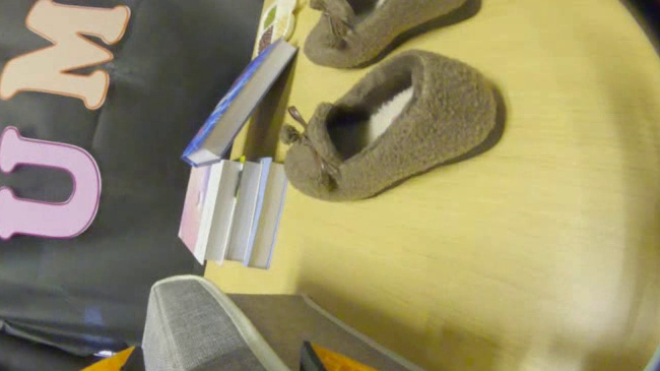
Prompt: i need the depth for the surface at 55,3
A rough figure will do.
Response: 23 inches

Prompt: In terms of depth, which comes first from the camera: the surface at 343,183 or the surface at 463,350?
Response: the surface at 463,350

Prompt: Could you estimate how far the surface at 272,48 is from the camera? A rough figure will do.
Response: 20 inches

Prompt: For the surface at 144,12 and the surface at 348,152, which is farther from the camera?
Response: the surface at 144,12

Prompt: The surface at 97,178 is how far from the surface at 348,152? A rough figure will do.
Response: 29 inches

